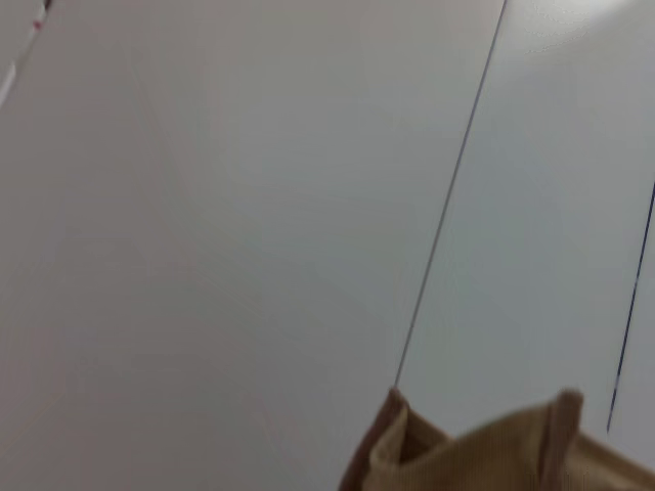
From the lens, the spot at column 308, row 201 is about 52 centimetres away.
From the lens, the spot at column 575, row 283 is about 70 centimetres away.
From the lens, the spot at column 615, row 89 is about 75 centimetres away.
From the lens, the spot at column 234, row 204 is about 48 centimetres away.
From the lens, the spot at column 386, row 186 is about 57 centimetres away.
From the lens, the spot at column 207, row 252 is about 47 centimetres away.
